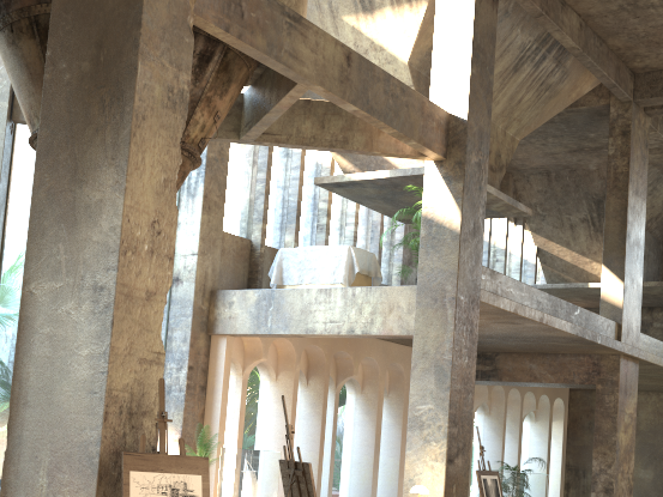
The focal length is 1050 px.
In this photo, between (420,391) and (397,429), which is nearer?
(420,391)

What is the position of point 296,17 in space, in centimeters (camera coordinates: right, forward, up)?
(-39, 1170, 250)

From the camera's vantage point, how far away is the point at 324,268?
16605 mm

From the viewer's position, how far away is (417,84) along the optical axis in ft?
56.9

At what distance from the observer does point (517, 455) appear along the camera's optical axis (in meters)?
26.1

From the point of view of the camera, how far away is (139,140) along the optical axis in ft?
27.1

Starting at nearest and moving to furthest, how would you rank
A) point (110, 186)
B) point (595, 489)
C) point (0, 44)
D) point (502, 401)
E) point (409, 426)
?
1. point (110, 186)
2. point (0, 44)
3. point (409, 426)
4. point (595, 489)
5. point (502, 401)

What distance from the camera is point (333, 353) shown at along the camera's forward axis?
19.3 metres

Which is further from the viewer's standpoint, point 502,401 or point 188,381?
point 502,401

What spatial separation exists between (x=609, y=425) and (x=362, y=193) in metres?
6.51

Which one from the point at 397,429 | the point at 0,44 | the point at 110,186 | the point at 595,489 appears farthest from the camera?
the point at 397,429

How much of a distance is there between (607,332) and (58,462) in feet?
45.5

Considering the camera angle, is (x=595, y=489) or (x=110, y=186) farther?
(x=595, y=489)

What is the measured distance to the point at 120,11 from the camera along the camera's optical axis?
8515 millimetres

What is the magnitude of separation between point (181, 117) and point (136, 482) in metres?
3.01

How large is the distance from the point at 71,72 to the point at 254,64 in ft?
13.4

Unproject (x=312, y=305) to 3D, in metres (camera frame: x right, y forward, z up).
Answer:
(-0.29, 15.80, -0.87)

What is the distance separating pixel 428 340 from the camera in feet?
46.5

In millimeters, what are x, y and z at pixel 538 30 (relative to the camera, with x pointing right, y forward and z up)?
(3568, 18770, 3742)

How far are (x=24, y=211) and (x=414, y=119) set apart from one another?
1756 inches

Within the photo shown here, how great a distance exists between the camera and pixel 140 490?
24.7ft

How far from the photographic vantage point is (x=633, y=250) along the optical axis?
20908mm

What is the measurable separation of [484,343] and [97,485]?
13116 mm
